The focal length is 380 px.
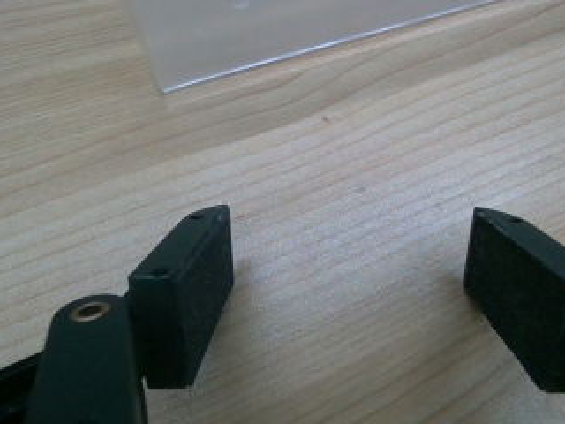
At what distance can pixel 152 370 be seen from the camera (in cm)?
7.5

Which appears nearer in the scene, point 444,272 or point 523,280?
point 523,280

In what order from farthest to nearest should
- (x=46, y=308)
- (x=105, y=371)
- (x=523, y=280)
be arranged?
1. (x=46, y=308)
2. (x=523, y=280)
3. (x=105, y=371)

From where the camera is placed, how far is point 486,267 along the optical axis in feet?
0.320

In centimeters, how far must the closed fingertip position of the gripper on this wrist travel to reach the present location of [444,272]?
5.5

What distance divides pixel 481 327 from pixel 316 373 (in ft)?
0.199

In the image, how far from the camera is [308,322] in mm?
133

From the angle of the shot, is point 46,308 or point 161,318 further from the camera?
point 46,308

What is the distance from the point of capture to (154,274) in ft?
0.237

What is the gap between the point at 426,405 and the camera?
0.120 meters

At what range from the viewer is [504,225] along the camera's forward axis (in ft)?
0.296

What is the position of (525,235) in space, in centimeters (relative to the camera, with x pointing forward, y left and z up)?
(8.5, -5.6, -0.6)

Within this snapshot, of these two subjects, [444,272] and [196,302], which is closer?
[196,302]

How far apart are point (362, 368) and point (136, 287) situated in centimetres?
8.5

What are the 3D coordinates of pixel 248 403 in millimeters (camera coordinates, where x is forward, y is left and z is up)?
(119, 10, -59)

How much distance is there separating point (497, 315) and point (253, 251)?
86 millimetres

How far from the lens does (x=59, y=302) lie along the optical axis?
13.2 cm

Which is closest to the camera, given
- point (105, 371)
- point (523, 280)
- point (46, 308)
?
point (105, 371)

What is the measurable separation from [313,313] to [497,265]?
0.065 metres

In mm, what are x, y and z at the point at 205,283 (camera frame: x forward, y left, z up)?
(86, 17, -16)

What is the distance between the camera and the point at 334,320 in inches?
5.26

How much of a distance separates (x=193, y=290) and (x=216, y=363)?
57 millimetres

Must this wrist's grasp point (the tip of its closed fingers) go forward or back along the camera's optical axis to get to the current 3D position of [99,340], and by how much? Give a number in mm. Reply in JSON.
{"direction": "back", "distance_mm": 51}

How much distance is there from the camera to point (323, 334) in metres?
0.131

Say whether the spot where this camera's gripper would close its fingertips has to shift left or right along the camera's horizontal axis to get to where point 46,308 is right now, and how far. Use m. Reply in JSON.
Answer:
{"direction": "left", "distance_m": 0.095}

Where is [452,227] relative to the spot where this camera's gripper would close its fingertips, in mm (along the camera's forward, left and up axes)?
(39, -51, 1)

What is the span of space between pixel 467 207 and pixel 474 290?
54mm
